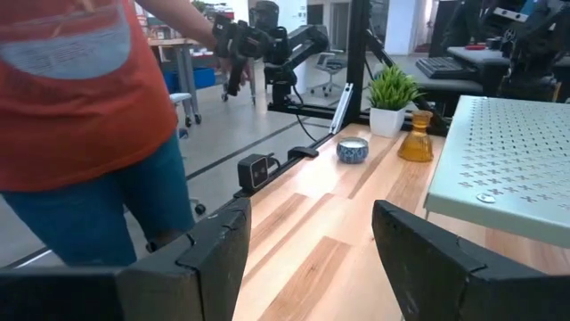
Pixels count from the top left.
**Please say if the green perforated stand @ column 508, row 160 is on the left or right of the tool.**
right

